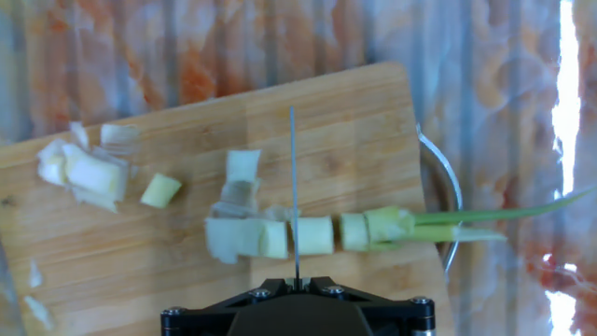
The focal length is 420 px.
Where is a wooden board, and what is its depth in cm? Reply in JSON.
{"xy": [127, 264], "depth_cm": 33.6}
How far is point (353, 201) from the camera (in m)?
0.336
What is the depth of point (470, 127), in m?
0.350
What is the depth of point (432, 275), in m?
0.342
